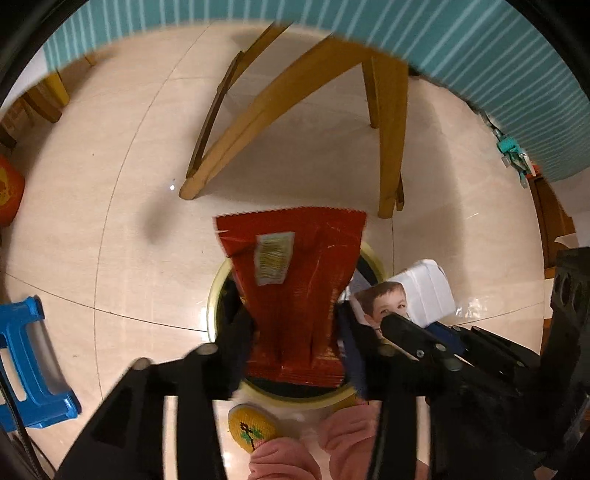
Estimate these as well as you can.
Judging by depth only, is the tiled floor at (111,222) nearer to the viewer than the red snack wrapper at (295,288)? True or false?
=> False
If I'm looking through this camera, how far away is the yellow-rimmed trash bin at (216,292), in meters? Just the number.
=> 0.239
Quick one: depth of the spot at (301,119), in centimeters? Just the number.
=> 59.7
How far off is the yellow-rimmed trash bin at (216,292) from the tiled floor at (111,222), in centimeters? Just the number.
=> 45.0
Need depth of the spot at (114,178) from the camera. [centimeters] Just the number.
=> 45.9
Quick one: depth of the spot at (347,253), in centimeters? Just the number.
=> 10.1
